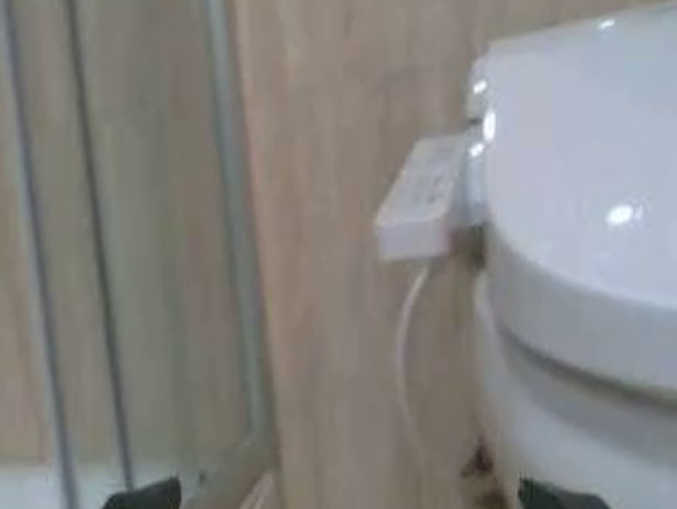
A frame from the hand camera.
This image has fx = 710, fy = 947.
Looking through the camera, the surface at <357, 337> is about one hundred eighteen centimetres away.
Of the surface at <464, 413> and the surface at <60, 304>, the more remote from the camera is the surface at <464, 413>.
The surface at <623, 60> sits seventy centimetres from the camera.
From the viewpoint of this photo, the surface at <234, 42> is one hundred fifteen centimetres away.
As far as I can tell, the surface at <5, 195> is one hundred twenty-six centimetres from the camera.
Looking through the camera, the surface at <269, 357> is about one hundred twenty-one centimetres away.
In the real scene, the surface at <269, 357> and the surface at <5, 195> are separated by fifty-three centimetres, point to point.
